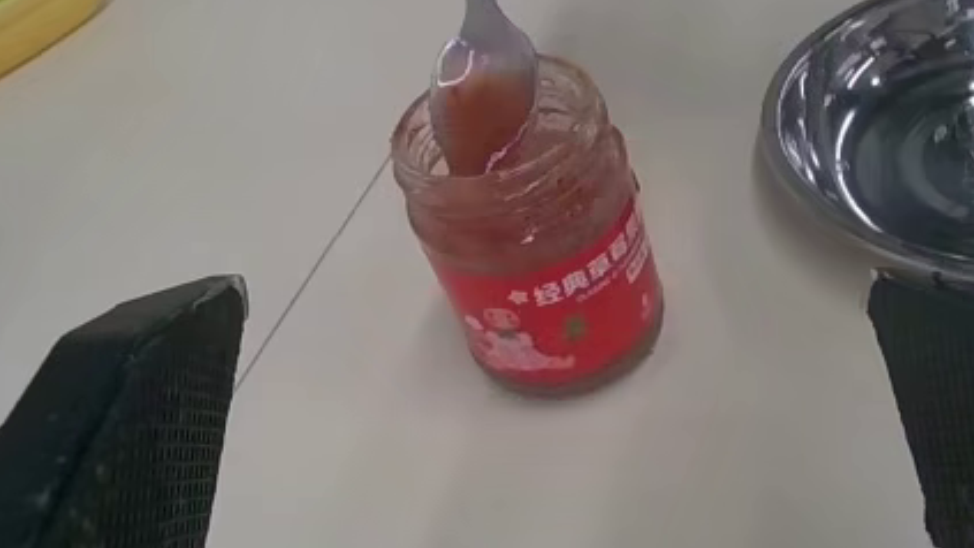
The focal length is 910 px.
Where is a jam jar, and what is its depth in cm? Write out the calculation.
Location: (537, 249)
Edges: (434, 268), (636, 198)
Size in the image = sqrt((636 - 434)**2 + (268 - 198)**2) = 214 px
True size ~ 5.3 cm
Depth = focal length * true size / size in the image = 910 * 5.3 / 214 = 22.5 cm
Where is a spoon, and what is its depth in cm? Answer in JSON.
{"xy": [480, 100], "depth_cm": 20.7}
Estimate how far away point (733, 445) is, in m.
0.231
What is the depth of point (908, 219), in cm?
25.5
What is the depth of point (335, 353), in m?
0.299
